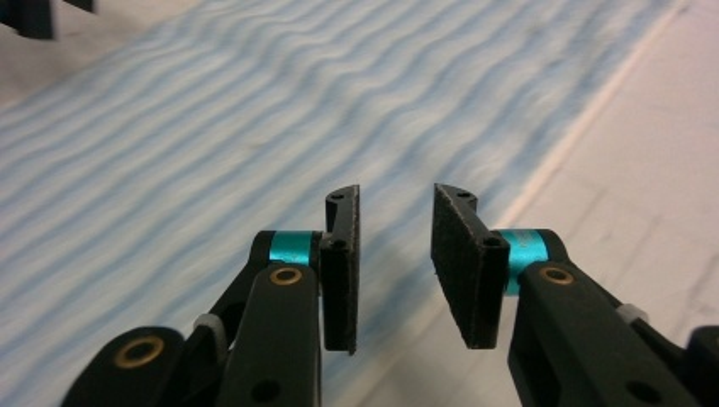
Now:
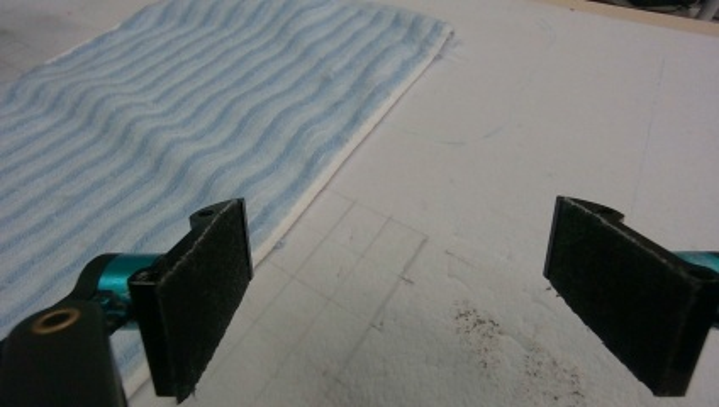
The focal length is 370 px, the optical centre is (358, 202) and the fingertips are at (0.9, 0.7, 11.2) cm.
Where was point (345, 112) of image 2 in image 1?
[569, 74]
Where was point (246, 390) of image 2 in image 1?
out of view
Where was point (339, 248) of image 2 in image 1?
[596, 248]
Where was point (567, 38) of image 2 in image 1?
out of view
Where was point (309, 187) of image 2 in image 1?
[542, 164]
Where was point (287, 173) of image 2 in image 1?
[508, 144]
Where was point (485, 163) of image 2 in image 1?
out of view
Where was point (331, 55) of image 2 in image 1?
[537, 1]
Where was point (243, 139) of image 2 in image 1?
[446, 97]
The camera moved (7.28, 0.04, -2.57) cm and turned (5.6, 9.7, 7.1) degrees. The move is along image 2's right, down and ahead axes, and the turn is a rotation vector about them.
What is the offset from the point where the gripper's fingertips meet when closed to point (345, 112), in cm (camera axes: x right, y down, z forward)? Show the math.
In image 1: (569, 74)
Lens distortion: small
With the camera's turn undone = (569, 74) rotated by (-5.6, -9.7, -7.1) degrees = (475, 102)
Parallax in x = 475 - 345 = 130 px
Pixels from centre = 475 - 358 = 117 px
Depth = (focal length * move right - pixels from centre * move ahead) / parallax = (370 * 7.28 - 117 * (-2.57)) / 130 = (2693.6 - (-300.69)) / 130 = 2994.29 / 130 = 23.0 cm
Right of the camera = (x - centre x) * depth / focal length = (345 - 358) * 23.0 / 370 = -0.8 cm
Down from the camera = (y - centre y) * depth / focal length = (112 - 202) * 23.0 / 370 = -5.6 cm
Offset = (right, down, depth) - fingertips = (-0.8, -5.6, 23.0) - (0.9, 0.7, 11.2) = (-1.7, -6.3, 11.8) cm
Between the fingers? no
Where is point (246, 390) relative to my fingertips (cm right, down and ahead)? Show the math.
In image 1: out of view, so can't triangulate
Estimated depth ≈ 12.9 cm
Right of the camera = (x - centre x) * depth / focal length = (246 - 358) * 12.9 / 370 = -3.9 cm
Down from the camera = (y - centre y) * depth / focal length = (390 - 202) * 12.9 / 370 = 6.6 cm
Offset = (right, down, depth) - fingertips = (-3.9, 6.6, 12.9) - (0.9, 0.7, 11.2) = (-4.8, 5.9, 1.7) cm
Between the fingers? no
